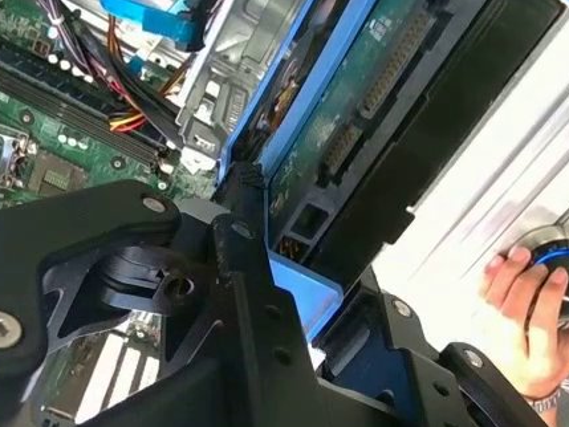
what is distance of the surface at (8, 47) to the camera
Answer in cm.
36.5
what is distance of the surface at (41, 41) to the camera
Answer in cm.
36.3
what is distance of the surface at (523, 373) to the camera
Answer in cm.
46.2
what is distance of the surface at (301, 208) to the camera
Answer in cm.
12.7
what is distance of the surface at (568, 113) to the camera
Answer in cm.
42.5
what is distance of the surface at (433, 405) to the camera
Answer in cm.
8.6
